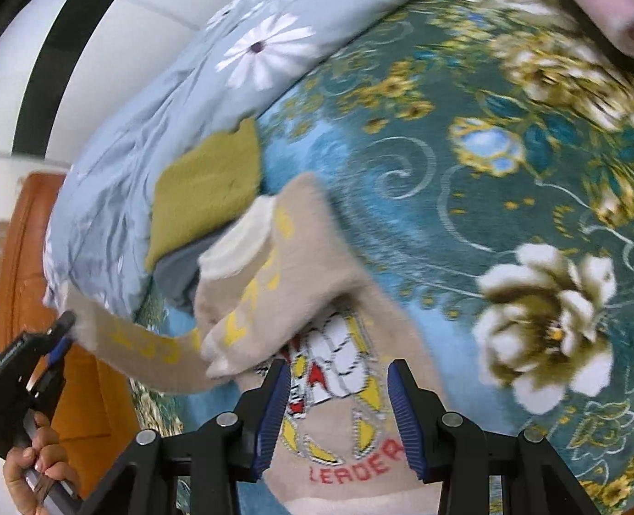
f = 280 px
Out of the beige sweater at 331,335 and the teal flowered bedspread at 537,189, which is closer in?

teal flowered bedspread

The spot at pixel 490,203 is how far from the camera? Use cm. Leave out the unit.

23.1

Is the spot at pixel 411,328 at less than 30 centimeters from the camera? Write 1 for yes and 0 for no.

1

What's the z-distance of the spot at pixel 417,307 from the camera? Use cm. Leave out the unit.

26.2

How far away from the viewer does the spot at pixel 194,150 sit? Use cm. Leave out the unit.

49.2

